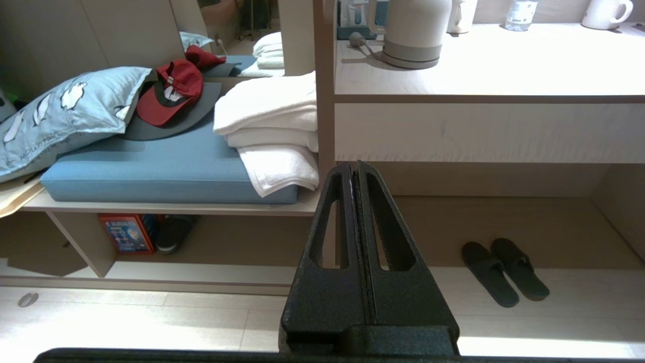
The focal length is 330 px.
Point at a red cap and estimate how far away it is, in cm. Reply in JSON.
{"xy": [173, 94], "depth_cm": 107.5}
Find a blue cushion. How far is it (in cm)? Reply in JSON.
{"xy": [182, 168], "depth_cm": 89.9}
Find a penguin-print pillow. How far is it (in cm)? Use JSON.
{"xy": [77, 112], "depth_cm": 89.3}
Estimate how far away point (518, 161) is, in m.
0.751
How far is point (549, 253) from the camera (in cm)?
126.9
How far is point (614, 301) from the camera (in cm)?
112.6
